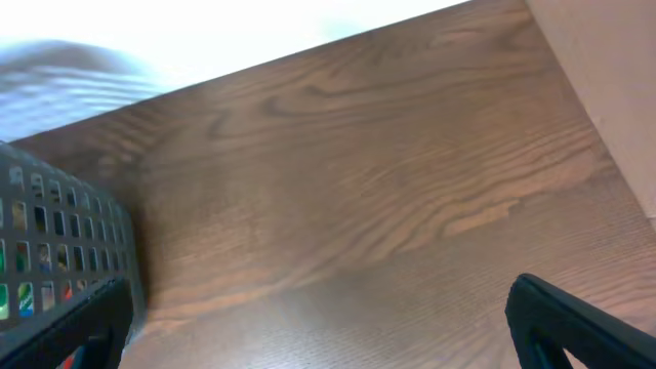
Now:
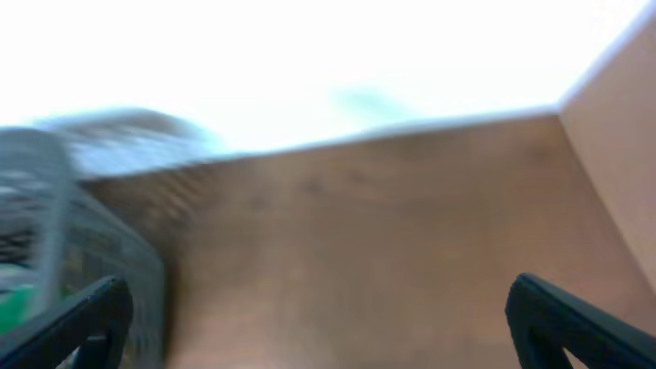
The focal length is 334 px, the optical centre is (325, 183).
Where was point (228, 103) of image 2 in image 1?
[149, 20]
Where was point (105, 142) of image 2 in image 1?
[26, 89]
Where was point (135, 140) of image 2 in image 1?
[61, 82]
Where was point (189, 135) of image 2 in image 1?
[121, 70]
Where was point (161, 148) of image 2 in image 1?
[93, 87]
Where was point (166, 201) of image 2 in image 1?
[116, 146]
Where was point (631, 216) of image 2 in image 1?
[599, 89]
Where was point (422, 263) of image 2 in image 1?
[391, 169]
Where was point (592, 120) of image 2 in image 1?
out of view
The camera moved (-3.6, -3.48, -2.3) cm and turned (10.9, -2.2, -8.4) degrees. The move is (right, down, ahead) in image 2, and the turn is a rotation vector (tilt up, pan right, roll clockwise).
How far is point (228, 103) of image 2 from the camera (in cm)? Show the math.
Match in image 1: (149, 20)
Lens distortion: small
With the camera's turn undone = (149, 20) rotated by (-10.9, 2.2, 8.4) degrees = (196, 74)
Disparity in x = 196 − 228 = -32 px
Pixels from centre = 196 − 325 = -129 px
Depth = (focal length × move right − pixels from centre × move ahead) / disparity = (334 × (-3.6) − (-129) × (-2.3)) / (-32) = (-1202.4 − 296.7) / (-32) = -1499.1 / (-32) = 46.8 cm
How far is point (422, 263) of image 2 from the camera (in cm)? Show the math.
Match in image 1: (391, 169)
Lens distortion: small
With the camera's turn undone = (391, 169) rotated by (-10.9, 2.2, 8.4) degrees = (402, 244)
Disparity in x = 402 − 422 = -20 px
Pixels from centre = 402 − 325 = 77 px
Depth = (focal length × move right − pixels from centre × move ahead) / disparity = (334 × (-3.6) − 77 × (-2.3)) / (-20) = (-1202.4 − (-177.1)) / (-20) = -1025.3 / (-20) = 51.3 cm
